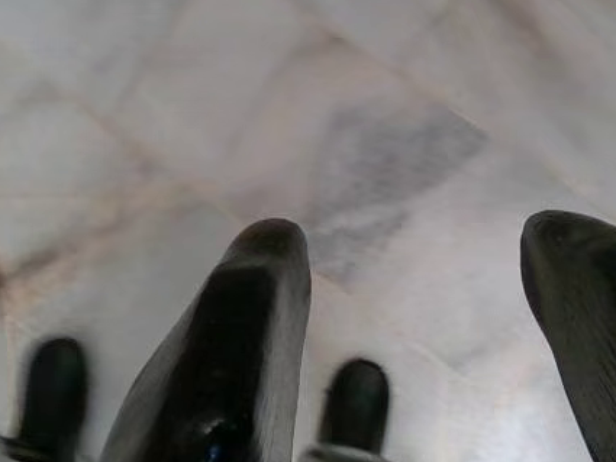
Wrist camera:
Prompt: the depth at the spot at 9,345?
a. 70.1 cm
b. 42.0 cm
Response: a

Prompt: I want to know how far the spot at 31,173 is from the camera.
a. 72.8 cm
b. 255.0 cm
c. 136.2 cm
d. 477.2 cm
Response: a

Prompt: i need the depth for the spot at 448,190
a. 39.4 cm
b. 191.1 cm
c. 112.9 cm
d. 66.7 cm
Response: d

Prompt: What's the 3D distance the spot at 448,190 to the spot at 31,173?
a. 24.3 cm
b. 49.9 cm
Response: b

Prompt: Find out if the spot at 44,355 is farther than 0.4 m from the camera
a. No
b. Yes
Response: b

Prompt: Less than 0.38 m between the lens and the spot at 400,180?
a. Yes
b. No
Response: b

